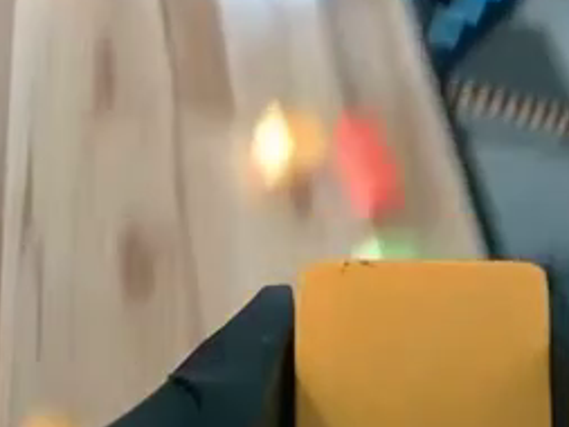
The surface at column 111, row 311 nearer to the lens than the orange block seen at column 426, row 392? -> no
